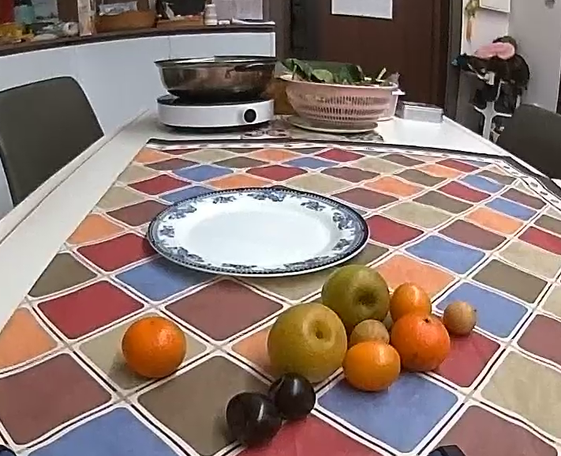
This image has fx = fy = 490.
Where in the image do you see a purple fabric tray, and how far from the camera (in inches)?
Purple fabric tray not found
